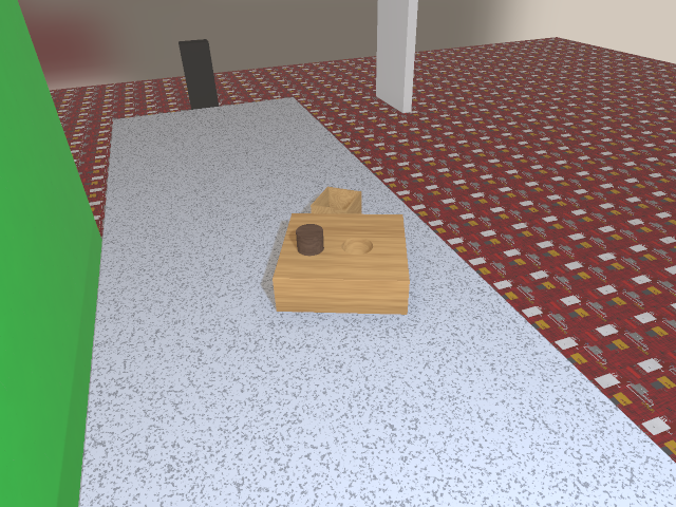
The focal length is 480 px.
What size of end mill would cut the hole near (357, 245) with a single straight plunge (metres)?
0.05 m
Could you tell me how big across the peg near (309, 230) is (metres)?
0.04 m
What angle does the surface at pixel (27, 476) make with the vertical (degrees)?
0°
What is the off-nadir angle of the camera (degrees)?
56°
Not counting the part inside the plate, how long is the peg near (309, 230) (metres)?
0.03 m
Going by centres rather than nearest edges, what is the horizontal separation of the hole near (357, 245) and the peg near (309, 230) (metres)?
0.07 m
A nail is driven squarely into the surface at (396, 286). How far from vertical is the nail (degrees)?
89°
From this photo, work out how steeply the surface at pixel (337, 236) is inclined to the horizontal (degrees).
0°
